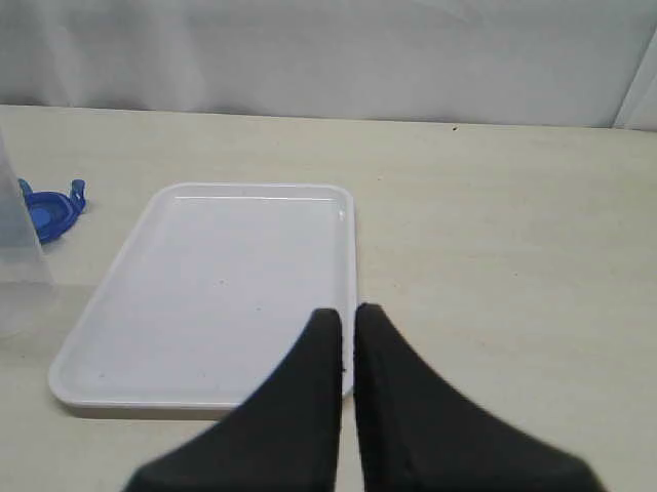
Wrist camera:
Between the surface at (x=431, y=122) and the surface at (x=158, y=292), which is at greater depth?
Answer: The surface at (x=431, y=122) is the farther one.
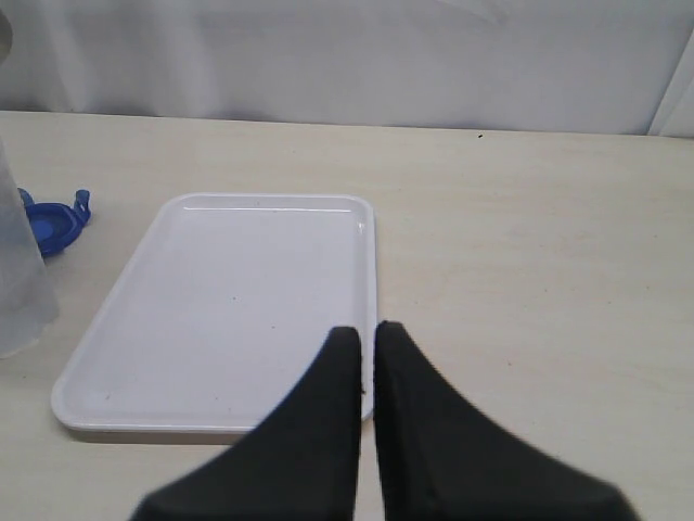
Between the surface at (x=73, y=421) and the surface at (x=347, y=449), which is at greater depth?
Answer: The surface at (x=73, y=421) is the farther one.
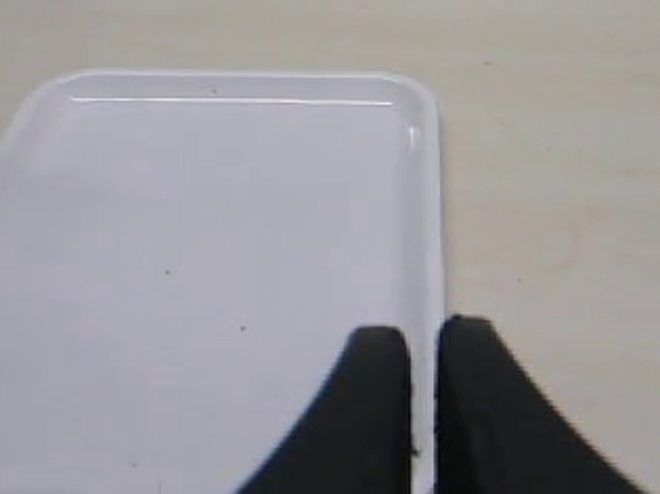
Between the surface at (x=246, y=446) and the surface at (x=487, y=97), which is at greater depth?
Answer: The surface at (x=487, y=97) is the farther one.
